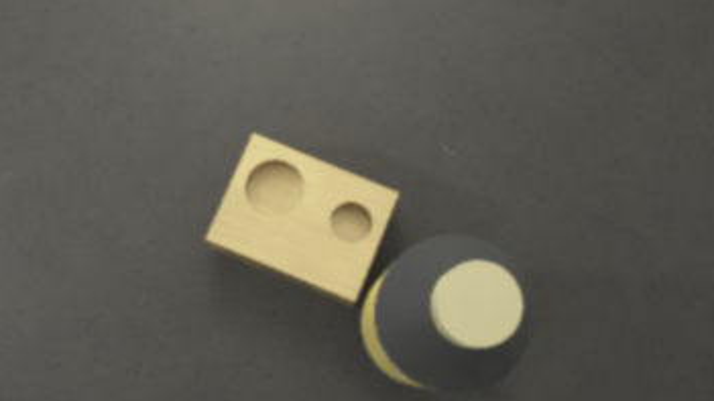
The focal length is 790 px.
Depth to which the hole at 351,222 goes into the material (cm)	2
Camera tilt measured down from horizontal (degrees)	78
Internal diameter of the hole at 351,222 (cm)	2
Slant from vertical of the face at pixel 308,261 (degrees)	90
